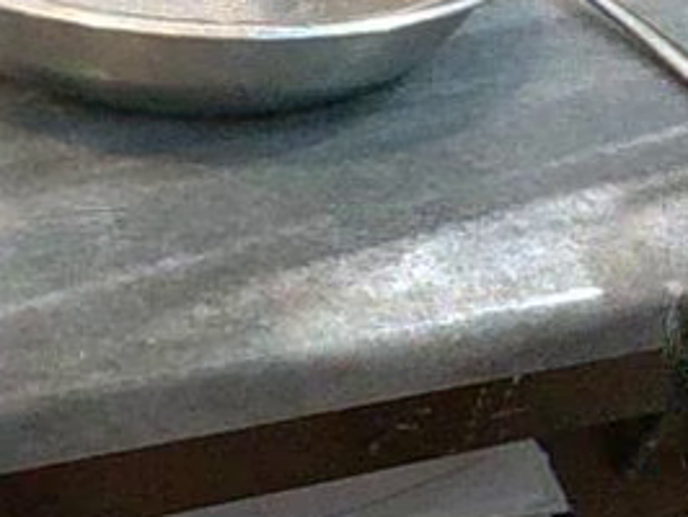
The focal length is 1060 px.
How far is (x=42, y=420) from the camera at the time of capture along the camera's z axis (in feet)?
0.496

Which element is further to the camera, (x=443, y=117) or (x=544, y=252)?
(x=443, y=117)

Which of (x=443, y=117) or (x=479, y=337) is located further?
(x=443, y=117)

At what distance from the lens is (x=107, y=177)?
0.621ft

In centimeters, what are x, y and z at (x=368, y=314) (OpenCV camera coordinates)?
(0.4, 0.9, 17.5)

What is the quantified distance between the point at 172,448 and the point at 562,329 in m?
0.071

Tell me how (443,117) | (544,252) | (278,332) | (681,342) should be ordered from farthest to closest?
(443,117) → (544,252) → (278,332) → (681,342)

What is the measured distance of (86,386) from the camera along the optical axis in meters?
0.154

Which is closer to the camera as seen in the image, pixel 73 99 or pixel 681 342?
pixel 681 342

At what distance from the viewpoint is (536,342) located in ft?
0.605

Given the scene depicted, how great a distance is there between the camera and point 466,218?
0.652 feet

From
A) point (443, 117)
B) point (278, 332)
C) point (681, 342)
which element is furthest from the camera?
point (443, 117)

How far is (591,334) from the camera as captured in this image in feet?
0.620

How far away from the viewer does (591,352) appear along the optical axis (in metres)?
0.192

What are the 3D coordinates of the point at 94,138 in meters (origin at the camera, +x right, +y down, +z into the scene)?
(-0.048, -0.023, 0.197)

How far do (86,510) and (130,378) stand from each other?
2.7 centimetres

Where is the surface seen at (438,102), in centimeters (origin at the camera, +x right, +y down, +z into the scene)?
(2.0, -3.3, 22.7)

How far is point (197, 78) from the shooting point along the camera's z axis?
0.183 m

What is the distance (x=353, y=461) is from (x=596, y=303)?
0.051 meters

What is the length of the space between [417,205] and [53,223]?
0.068 meters

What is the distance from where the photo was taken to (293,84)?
19.0 centimetres

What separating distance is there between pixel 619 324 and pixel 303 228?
0.058 m

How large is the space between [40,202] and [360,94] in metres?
0.075
